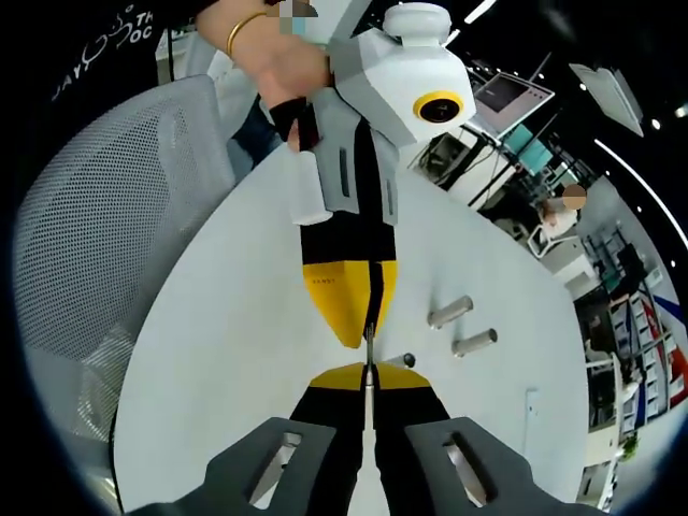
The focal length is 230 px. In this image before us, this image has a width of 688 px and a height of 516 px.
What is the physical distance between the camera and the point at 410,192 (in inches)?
17.00

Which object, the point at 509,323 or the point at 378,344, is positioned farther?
the point at 509,323

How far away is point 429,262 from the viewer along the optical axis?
0.344 metres

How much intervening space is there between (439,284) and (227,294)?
0.925 ft

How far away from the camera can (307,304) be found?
23.0 centimetres

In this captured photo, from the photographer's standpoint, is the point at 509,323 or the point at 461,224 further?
the point at 461,224

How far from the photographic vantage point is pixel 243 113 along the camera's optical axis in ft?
1.816

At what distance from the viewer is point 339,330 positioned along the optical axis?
0.348 feet

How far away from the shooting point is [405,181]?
1.485ft

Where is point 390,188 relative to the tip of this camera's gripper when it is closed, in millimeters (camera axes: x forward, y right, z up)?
(16, 17, 110)

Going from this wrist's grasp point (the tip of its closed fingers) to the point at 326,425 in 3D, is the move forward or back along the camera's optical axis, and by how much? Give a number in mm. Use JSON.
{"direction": "back", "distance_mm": 68}

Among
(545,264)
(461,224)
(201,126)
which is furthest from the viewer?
(545,264)

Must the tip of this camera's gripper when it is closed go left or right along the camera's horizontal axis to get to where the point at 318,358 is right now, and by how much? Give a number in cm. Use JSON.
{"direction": "left", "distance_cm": 4.3}

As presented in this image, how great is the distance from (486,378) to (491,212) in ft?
7.886

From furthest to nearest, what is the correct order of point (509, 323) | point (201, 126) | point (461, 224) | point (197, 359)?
point (461, 224) > point (509, 323) > point (201, 126) > point (197, 359)

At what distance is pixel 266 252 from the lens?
0.240m

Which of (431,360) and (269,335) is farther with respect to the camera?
(431,360)

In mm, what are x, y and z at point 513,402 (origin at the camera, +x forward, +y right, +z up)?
(264, 260, -235)

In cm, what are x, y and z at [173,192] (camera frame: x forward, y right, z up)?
(17.9, -20.2, 7.6)

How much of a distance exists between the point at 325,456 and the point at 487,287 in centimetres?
42.2

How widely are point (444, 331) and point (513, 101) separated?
2.153 ft

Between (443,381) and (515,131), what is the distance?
1833 millimetres

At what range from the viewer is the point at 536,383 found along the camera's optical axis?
12.23 inches

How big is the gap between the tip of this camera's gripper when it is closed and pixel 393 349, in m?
0.126

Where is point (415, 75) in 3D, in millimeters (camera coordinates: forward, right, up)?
(75, 26, 85)

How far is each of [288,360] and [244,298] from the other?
0.075m

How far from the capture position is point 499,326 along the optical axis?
0.341 meters
